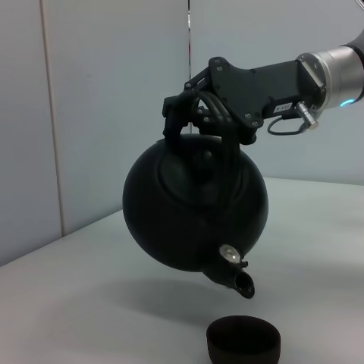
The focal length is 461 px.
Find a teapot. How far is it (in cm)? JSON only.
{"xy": [195, 209], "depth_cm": 34.4}
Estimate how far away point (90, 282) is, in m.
0.48
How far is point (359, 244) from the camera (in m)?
0.55
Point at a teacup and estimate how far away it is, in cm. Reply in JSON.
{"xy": [243, 338], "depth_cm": 32.4}
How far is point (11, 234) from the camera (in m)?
0.55
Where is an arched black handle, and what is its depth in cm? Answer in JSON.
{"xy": [184, 113], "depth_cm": 35.8}
